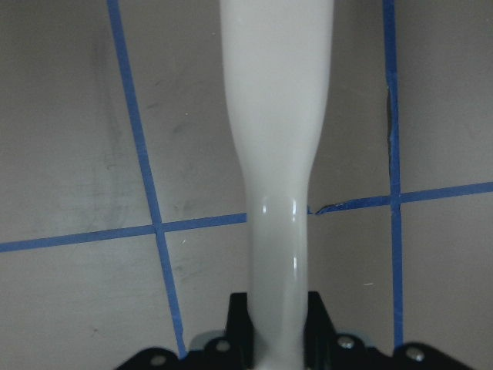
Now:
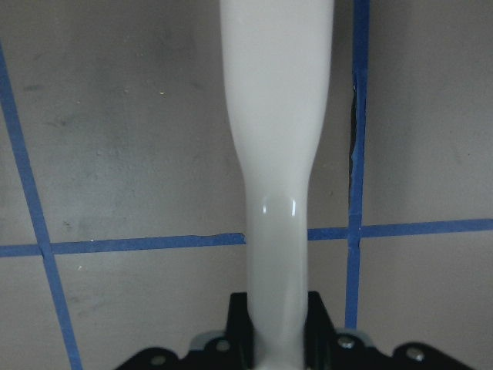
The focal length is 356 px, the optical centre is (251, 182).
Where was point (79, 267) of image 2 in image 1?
[183, 241]
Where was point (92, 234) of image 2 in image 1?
[193, 214]
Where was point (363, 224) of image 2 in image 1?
[402, 192]
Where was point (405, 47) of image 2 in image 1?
[423, 55]
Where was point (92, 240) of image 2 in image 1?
[193, 219]
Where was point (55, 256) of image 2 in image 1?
[165, 233]
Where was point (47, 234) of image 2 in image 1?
[160, 216]
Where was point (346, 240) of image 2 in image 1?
[389, 206]
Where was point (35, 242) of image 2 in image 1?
[150, 223]
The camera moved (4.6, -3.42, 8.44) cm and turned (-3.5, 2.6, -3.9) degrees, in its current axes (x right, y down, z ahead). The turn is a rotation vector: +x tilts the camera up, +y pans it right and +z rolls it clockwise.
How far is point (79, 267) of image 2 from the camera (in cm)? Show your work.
Match in image 1: (183, 241)
Lens distortion: small
Corrected for the turn = (183, 241) rotated by (3.5, -2.6, 3.9) degrees = (164, 214)
Parallax in x = 164 - 79 = 85 px
Pixels from centre = 164 - 251 = -87 px
Depth = (focal length * move right - pixels from centre * move ahead) / parallax = (356 * 4.6 - (-87) * 8.44) / 85 = (1637.6 - (-734.28)) / 85 = 2371.88 / 85 = 27.9 cm
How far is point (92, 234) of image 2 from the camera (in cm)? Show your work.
Match in image 1: (193, 214)
Lens distortion: small
Corrected for the turn = (193, 214) rotated by (3.5, -2.6, 3.9) degrees = (175, 188)
Parallax in x = 175 - 92 = 83 px
Pixels from centre = 175 - 251 = -76 px
Depth = (focal length * move right - pixels from centre * move ahead) / parallax = (356 * 4.6 - (-76) * 8.44) / 83 = (1637.6 - (-641.44)) / 83 = 2279.04 / 83 = 27.5 cm
